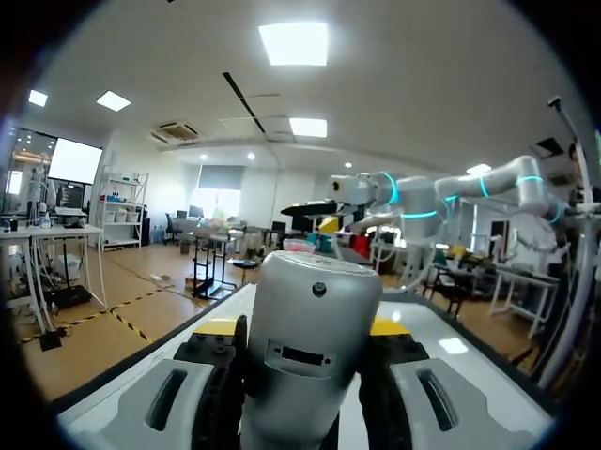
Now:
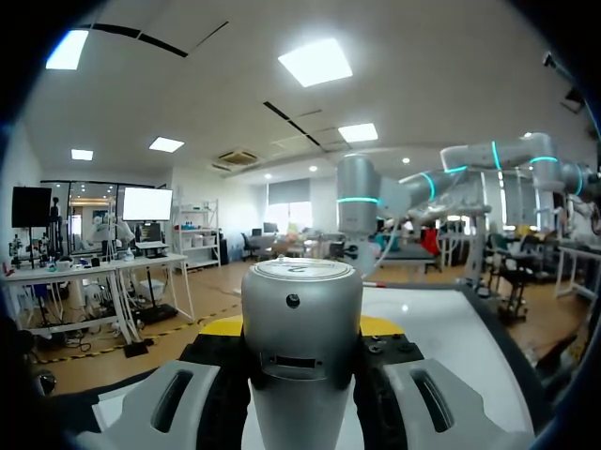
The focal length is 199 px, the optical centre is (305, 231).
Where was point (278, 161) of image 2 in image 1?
[218, 142]
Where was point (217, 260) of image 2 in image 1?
[138, 239]
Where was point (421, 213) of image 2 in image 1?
[367, 218]
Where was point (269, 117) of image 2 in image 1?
[223, 91]
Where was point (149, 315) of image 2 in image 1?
[63, 298]
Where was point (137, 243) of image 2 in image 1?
[57, 207]
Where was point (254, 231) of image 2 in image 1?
[179, 212]
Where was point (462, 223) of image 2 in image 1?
[394, 235]
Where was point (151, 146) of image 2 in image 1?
[99, 100]
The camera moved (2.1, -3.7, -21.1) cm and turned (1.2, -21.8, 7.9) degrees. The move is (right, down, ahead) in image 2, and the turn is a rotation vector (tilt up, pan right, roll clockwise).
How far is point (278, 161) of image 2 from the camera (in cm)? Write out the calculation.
In image 1: (218, 142)
Lens distortion: too large to triangulate
Estimated depth ~ 450.5 cm
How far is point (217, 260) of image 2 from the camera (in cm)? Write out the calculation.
In image 1: (138, 239)
Lens distortion: too large to triangulate
Estimated depth ~ 482.7 cm
